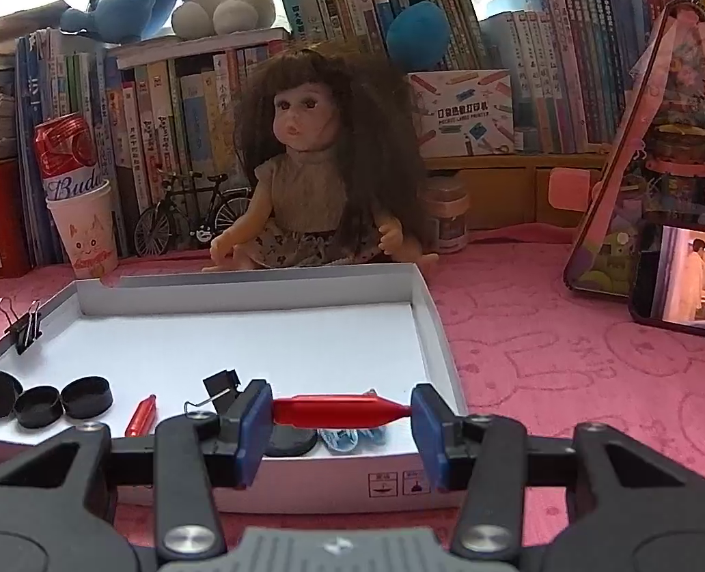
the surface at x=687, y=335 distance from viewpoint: 32 centimeters
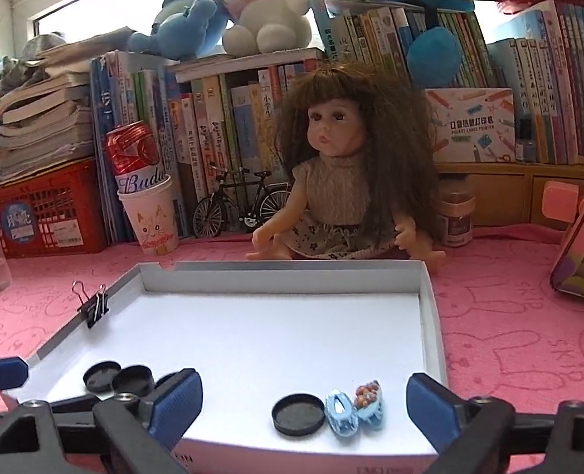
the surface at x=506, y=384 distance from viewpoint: 25 centimeters
